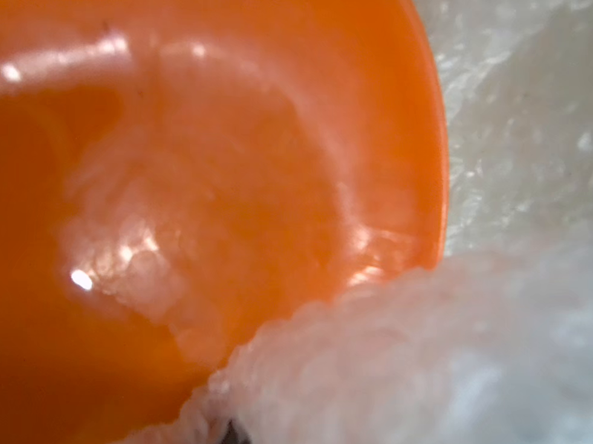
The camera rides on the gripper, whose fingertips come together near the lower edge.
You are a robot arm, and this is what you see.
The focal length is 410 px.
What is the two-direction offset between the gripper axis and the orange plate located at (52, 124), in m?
0.032 meters to the left; 0.069 meters up
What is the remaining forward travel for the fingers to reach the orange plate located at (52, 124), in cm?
0.7 centimeters
